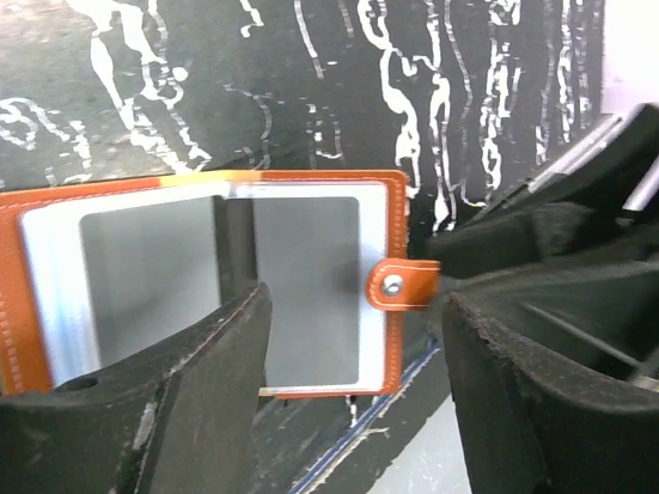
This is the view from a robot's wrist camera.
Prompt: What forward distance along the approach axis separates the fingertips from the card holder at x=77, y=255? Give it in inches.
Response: About 0.3 inches

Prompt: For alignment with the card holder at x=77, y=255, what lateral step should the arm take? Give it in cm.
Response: 8.6 centimeters to the left

